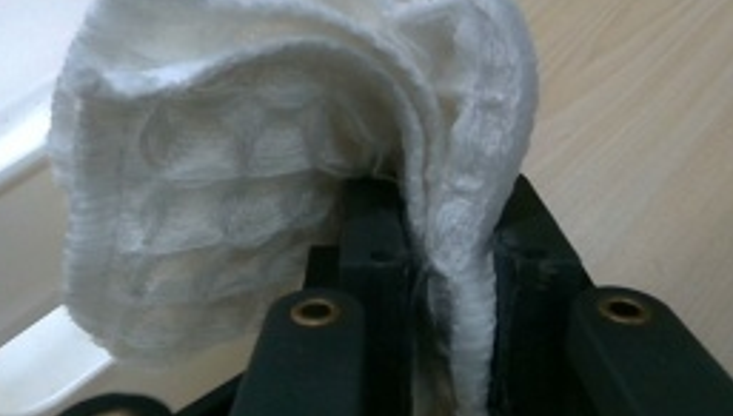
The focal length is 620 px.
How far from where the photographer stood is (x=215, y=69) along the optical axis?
3.27 inches

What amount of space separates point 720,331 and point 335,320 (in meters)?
0.185

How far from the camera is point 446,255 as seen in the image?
0.085 m

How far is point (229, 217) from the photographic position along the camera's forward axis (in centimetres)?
9.5

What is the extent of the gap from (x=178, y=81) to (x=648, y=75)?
0.812 feet

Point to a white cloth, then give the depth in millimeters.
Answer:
(275, 155), 93 millimeters

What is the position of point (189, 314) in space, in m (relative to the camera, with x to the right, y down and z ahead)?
(-0.028, 0.017, 0.101)

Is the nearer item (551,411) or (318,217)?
(551,411)

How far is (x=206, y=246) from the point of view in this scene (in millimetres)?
96

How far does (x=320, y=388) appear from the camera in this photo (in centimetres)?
6.0

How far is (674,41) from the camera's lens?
28.1 centimetres

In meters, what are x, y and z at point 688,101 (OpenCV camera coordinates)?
(0.139, -0.046, 0.260)

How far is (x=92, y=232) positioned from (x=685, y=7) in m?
0.297

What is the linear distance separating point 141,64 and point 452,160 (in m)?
0.044

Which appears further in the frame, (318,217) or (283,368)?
(318,217)

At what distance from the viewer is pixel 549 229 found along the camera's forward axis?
0.085m

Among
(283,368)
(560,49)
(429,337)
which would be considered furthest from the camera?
(560,49)

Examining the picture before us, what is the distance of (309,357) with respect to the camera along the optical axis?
6.5cm
